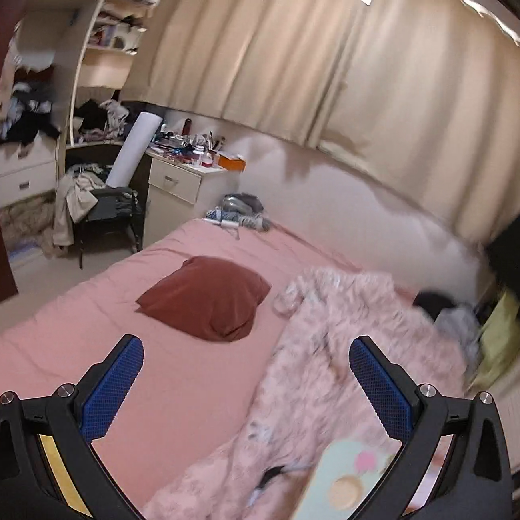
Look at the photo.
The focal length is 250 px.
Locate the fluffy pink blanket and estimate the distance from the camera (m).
(326, 360), 0.815 m
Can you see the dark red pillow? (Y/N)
Y
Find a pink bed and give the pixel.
(65, 352)
